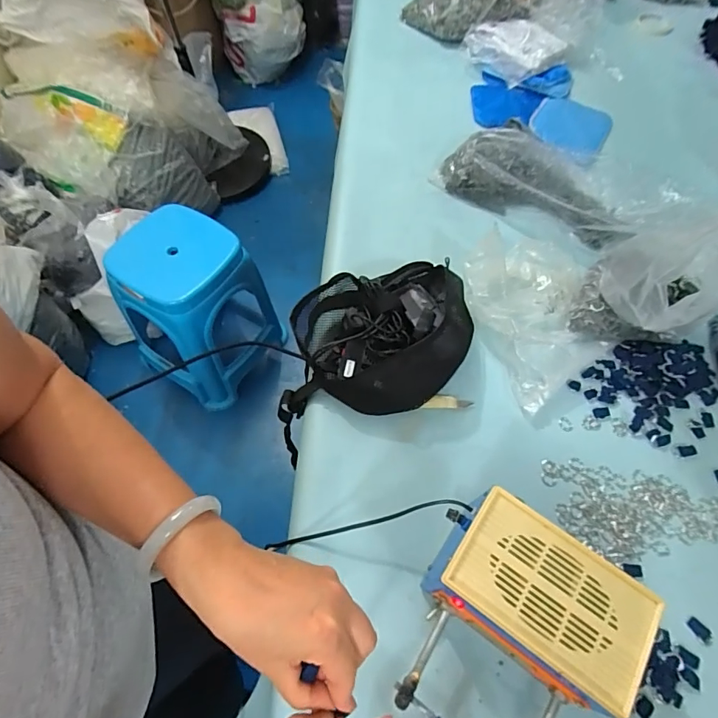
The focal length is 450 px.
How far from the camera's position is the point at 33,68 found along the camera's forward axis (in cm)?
127.8

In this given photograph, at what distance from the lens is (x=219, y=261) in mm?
1093

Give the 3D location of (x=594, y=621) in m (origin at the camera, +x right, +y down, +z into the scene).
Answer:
(0.211, 0.235, 0.403)

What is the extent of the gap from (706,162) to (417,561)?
103.1cm

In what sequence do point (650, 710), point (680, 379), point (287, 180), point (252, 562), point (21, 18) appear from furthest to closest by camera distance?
point (287, 180) → point (21, 18) → point (680, 379) → point (650, 710) → point (252, 562)

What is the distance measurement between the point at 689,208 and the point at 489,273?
1.332 feet

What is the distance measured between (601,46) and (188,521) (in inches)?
50.35

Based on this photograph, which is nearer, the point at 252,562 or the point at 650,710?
the point at 252,562

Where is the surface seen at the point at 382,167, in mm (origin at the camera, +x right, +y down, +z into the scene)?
(47, -373, 875)

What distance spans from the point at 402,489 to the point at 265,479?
827mm

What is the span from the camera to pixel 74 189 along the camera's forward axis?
1337 millimetres

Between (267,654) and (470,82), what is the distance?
1.06 metres

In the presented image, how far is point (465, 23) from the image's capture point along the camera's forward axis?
1.00 meters

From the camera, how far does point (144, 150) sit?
4.426 feet

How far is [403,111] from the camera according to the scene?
0.96m

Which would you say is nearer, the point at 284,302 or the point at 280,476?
the point at 280,476

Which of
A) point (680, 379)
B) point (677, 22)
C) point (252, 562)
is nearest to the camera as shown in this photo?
point (252, 562)

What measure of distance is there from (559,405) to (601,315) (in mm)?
151

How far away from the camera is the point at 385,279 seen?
659 millimetres

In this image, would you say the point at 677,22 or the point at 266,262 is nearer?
the point at 677,22

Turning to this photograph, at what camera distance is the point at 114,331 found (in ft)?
4.55

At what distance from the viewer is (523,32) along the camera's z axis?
97.3 centimetres

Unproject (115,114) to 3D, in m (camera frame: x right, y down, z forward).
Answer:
(-0.715, -0.717, 1.317)
